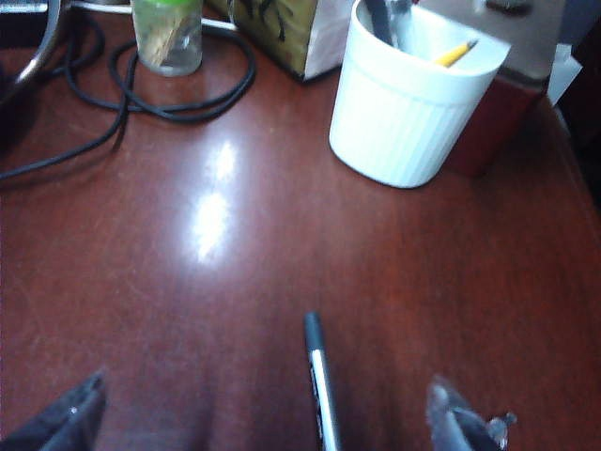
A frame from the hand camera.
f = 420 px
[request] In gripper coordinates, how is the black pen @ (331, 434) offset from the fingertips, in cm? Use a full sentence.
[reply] To bring the fingertips to the black pen @ (331, 434), the gripper must move 1.9cm to the right, 9.9cm down and 6.1cm forward.
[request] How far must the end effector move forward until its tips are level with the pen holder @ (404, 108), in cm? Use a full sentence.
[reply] The forward offset of the pen holder @ (404, 108) from the gripper's fingertips along the gripper's axis is 18.2cm.
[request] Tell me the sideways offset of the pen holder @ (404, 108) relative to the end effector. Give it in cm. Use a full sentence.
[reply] With respect to the gripper tips, the lateral displacement of the pen holder @ (404, 108) is 6.2cm to the right.
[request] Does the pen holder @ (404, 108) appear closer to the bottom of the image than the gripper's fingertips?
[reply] No.
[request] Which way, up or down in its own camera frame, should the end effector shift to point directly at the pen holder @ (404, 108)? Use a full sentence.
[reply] In the camera picture, the vertical way to aim at the pen holder @ (404, 108) is up.
